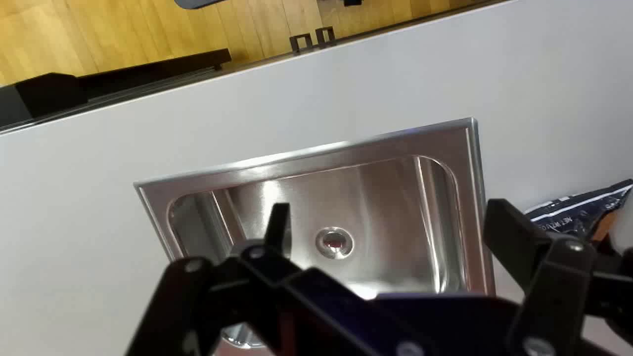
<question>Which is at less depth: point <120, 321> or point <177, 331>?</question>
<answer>point <177, 331></answer>
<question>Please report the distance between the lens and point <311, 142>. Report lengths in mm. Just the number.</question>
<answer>502</answer>
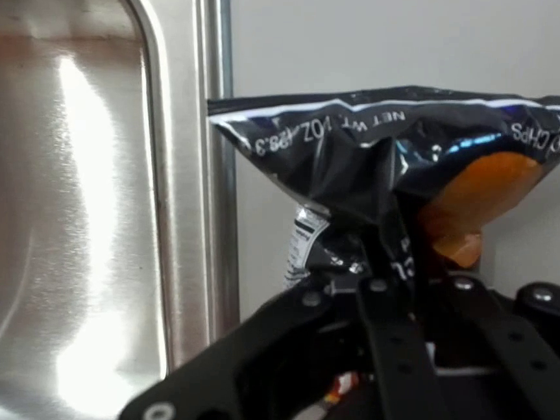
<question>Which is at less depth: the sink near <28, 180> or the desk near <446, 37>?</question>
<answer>desk</answer>
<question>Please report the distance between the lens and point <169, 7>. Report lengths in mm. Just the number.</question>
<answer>259</answer>
